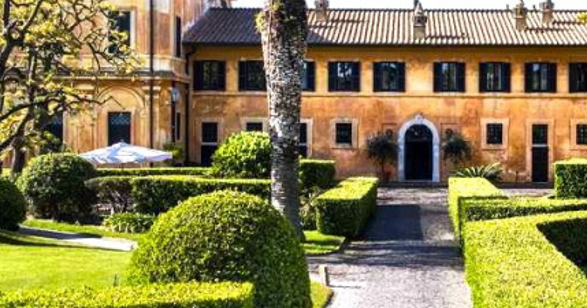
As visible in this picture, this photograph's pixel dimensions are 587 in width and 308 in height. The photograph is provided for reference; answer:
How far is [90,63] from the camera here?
3765 cm

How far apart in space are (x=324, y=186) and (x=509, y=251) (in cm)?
1814

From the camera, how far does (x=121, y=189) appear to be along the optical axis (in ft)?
82.5

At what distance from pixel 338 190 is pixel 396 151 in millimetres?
15739

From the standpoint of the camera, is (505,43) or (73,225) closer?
(73,225)

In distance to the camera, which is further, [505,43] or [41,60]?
[505,43]

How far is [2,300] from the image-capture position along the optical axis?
7814mm

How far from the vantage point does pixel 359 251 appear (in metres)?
19.2

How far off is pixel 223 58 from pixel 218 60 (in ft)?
0.94

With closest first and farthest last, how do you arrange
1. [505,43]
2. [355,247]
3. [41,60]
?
[355,247]
[41,60]
[505,43]

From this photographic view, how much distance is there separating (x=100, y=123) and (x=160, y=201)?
1430 cm

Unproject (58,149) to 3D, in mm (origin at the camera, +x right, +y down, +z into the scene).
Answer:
(-8635, -166, 34363)

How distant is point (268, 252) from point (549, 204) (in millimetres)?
10955

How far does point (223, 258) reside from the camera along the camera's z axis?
8.65 m

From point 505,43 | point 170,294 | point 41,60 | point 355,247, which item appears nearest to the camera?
point 170,294

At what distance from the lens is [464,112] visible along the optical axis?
126 ft

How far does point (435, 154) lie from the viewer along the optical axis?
38.7m

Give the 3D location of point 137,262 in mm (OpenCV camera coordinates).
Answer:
(-1506, 1059, 8986)

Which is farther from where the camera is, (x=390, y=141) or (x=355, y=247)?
(x=390, y=141)

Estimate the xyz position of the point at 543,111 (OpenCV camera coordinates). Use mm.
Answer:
(11055, -1873, 38046)

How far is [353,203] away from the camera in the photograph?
2086 centimetres

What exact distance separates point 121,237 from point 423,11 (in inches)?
921

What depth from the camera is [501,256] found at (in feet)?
36.4
